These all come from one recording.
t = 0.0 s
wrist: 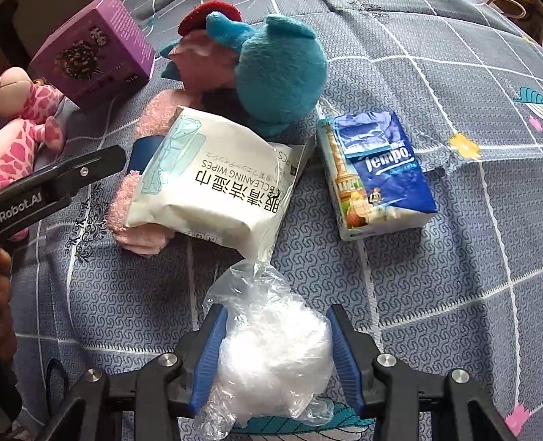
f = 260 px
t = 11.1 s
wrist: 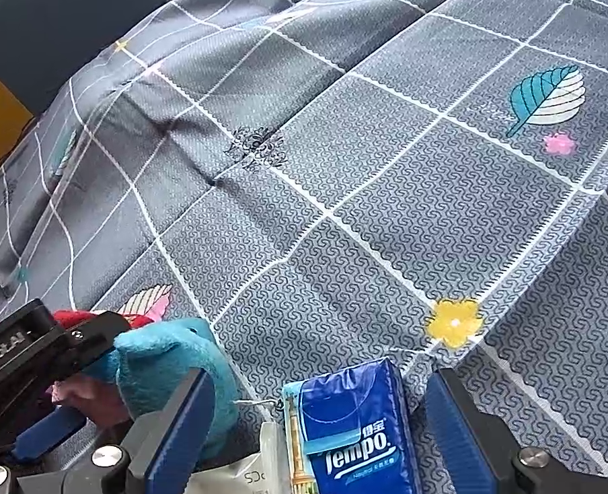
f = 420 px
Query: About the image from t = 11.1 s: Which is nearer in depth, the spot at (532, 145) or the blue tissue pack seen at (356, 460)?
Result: Going with the blue tissue pack seen at (356, 460).
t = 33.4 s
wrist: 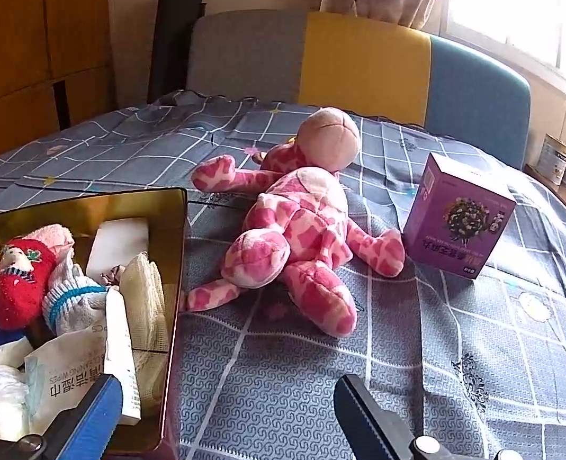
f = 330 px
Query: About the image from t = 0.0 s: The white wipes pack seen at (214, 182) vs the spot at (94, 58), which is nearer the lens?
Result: the white wipes pack seen at (214, 182)
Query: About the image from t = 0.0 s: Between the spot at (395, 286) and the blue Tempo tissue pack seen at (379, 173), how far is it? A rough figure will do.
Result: Just about 6 centimetres.
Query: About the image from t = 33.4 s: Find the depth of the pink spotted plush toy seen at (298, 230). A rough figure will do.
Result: Close to 26 centimetres.
